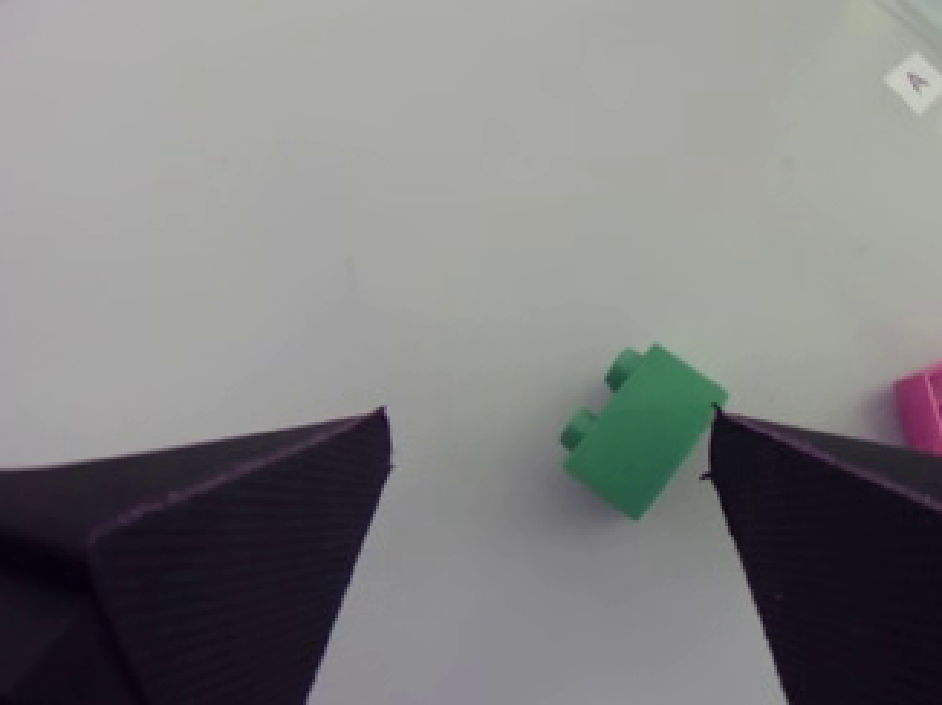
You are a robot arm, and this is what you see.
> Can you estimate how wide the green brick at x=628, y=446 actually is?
roughly 0.8in
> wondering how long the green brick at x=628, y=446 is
roughly 1.2in
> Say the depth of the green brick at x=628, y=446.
roughly 5.0in
